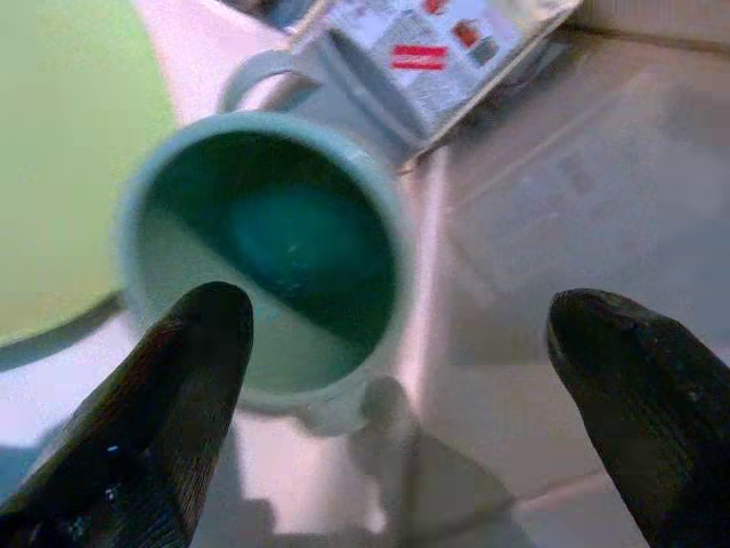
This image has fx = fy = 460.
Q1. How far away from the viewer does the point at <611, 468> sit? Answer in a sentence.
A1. The depth of the point at <611, 468> is 8.0 cm.

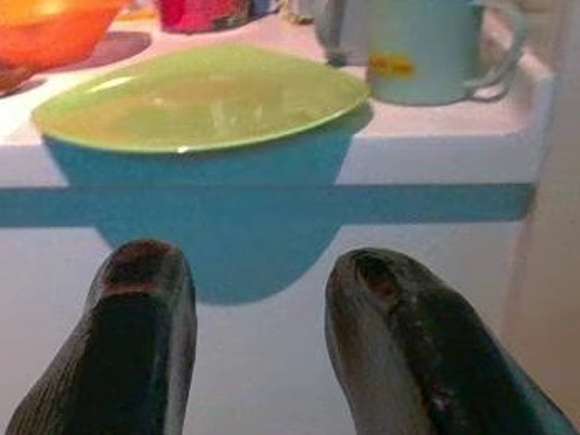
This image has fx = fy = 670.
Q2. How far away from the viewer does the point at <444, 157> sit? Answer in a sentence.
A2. The depth of the point at <444, 157> is 43.4 cm.

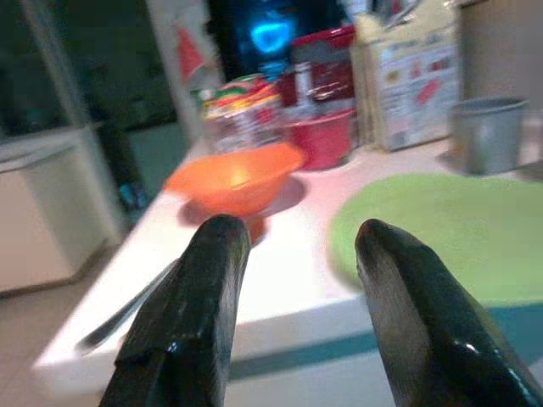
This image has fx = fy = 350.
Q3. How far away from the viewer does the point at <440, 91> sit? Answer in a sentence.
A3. The depth of the point at <440, 91> is 55.1 cm.

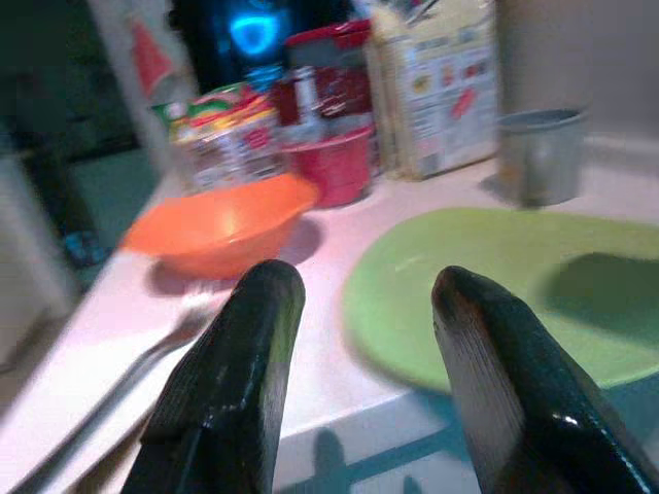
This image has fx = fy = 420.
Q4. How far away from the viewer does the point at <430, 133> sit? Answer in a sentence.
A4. The depth of the point at <430, 133> is 53.2 cm.

